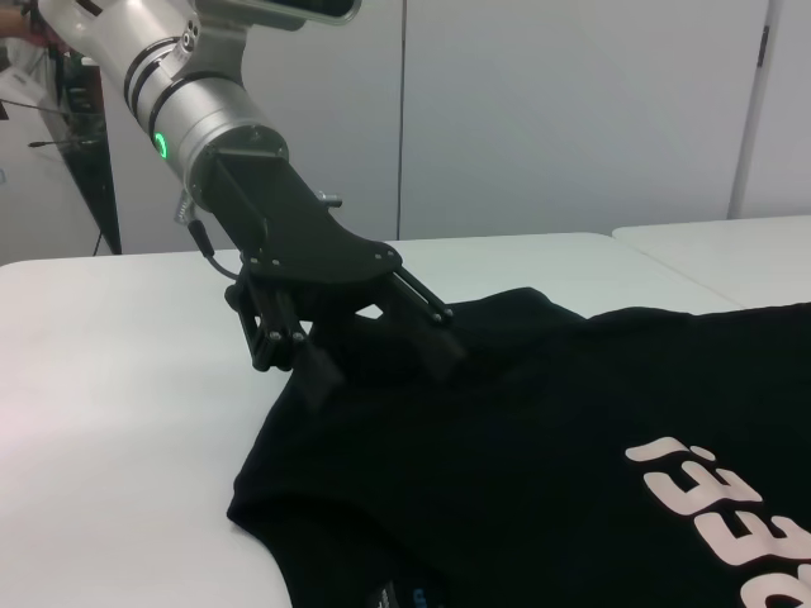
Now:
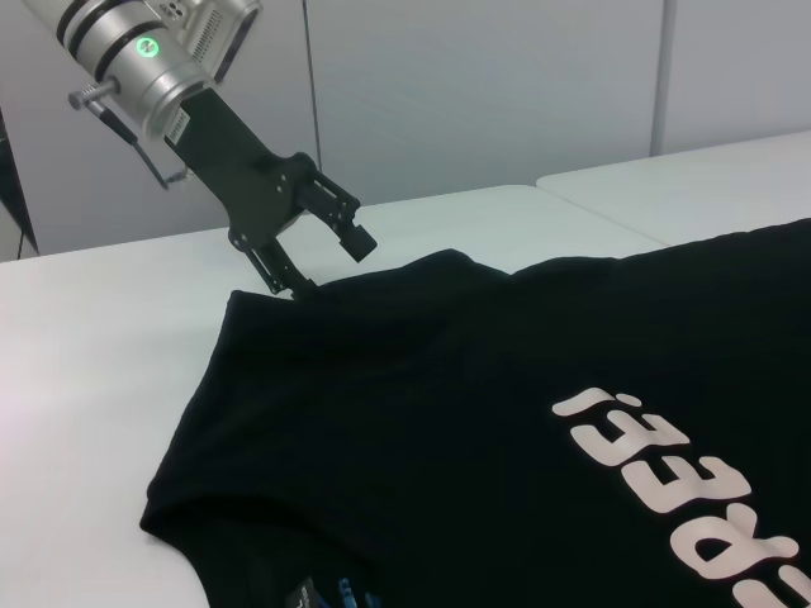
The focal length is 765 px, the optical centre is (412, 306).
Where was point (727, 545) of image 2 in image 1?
[799, 603]
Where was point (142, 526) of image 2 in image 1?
[228, 515]
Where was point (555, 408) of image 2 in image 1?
[628, 453]
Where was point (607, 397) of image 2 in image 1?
[681, 447]
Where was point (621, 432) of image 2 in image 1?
[695, 483]
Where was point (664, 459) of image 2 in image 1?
[737, 513]
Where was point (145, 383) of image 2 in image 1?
[232, 383]
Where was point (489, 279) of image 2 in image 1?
[566, 320]
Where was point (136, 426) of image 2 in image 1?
[223, 422]
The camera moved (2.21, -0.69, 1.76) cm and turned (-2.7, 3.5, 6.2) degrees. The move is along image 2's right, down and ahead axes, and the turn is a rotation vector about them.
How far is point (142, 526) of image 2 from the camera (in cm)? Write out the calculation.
In image 1: (228, 515)
Lens distortion: small
Corrected for the turn = (228, 515) rotated by (2.7, -3.5, -6.2) degrees = (202, 501)
Shift in x = 202 - 142 = 60 px
Pixels from centre = 202 - 412 = -210 px
Depth = (focal length * move right - pixels from centre * move ahead) / shift = (765 * 2.21 - (-210) * 1.76) / 60 = (1690.65 - (-369.6)) / 60 = 2060.25 / 60 = 34.3 cm
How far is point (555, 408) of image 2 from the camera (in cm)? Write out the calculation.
In image 1: (628, 453)
Lens distortion: small
Corrected for the turn = (628, 453) rotated by (2.7, -3.5, -6.2) degrees = (589, 393)
Shift in x = 589 - 555 = 34 px
Pixels from centre = 589 - 412 = 177 px
Depth = (focal length * move right - pixels from centre * move ahead) / shift = (765 * 2.21 - 177 * 1.76) / 34 = (1690.65 - 311.52) / 34 = 1379.13 / 34 = 40.6 cm
